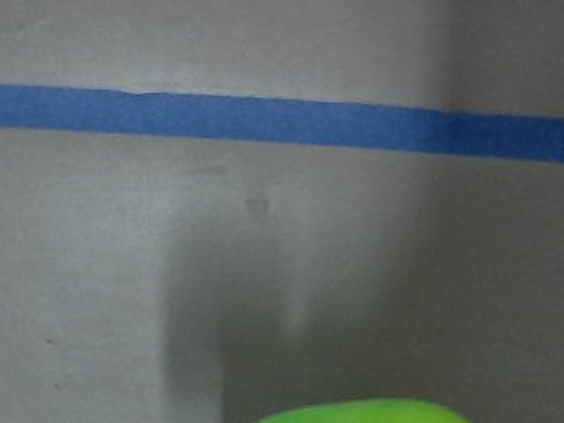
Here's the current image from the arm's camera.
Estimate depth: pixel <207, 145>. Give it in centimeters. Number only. 18.1
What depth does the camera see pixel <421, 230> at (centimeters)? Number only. 18.1
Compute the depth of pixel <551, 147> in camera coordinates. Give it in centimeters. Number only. 17.6
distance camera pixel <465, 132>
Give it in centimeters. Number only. 17.6
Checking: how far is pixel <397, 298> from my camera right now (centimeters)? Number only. 18.4
